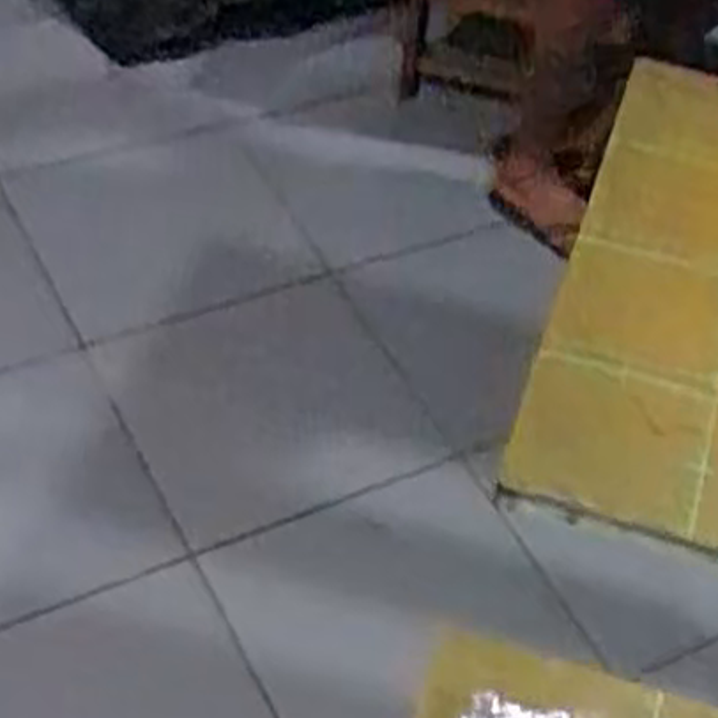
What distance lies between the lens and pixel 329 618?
1697 millimetres

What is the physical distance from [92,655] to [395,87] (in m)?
1.171

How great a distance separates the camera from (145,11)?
8.502 feet

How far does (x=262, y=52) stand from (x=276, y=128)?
158 millimetres

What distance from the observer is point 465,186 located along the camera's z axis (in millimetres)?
2217

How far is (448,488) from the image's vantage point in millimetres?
1862

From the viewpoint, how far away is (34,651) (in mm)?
1662

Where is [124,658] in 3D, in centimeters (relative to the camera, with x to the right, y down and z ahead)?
(-29.4, 37.9, 167.3)

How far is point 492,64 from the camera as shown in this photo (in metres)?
2.265

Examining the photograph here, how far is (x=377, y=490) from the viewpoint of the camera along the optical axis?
1.855 m

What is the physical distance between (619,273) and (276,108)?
5.707 feet

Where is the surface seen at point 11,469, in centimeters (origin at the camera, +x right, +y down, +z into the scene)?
(-48.6, 15.8, 189.5)

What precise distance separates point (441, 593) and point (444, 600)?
11 mm

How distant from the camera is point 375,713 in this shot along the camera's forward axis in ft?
5.237

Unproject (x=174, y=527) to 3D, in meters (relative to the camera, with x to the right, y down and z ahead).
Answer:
(-0.256, 0.237, 1.856)

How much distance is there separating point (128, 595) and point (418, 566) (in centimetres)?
38.0

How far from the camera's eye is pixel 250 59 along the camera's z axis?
2450 millimetres

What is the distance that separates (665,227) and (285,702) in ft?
3.358
